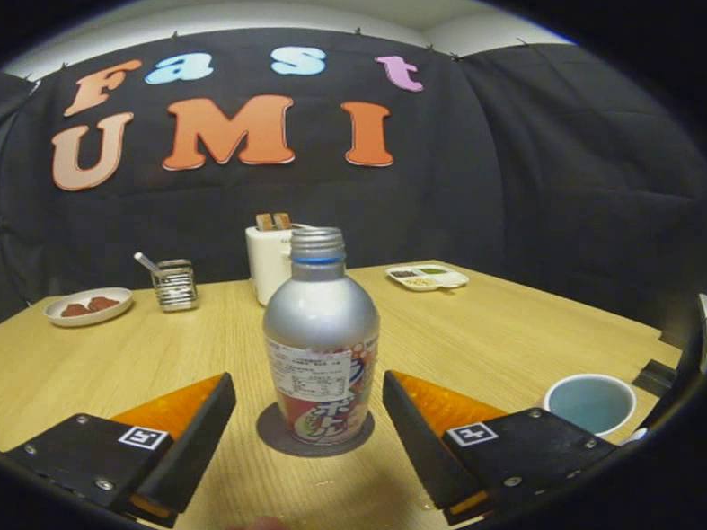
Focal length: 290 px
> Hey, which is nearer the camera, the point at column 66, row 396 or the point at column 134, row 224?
the point at column 66, row 396
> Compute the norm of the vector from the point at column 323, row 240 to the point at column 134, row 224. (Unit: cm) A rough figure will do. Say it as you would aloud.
sixty-four centimetres
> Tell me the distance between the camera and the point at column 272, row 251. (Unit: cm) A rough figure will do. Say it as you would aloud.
forty-two centimetres
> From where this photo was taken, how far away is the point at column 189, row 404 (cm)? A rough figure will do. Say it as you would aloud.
ten centimetres
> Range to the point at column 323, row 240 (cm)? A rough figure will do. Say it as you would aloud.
fifteen centimetres
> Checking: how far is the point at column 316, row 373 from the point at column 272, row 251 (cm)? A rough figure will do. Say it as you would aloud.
thirty centimetres
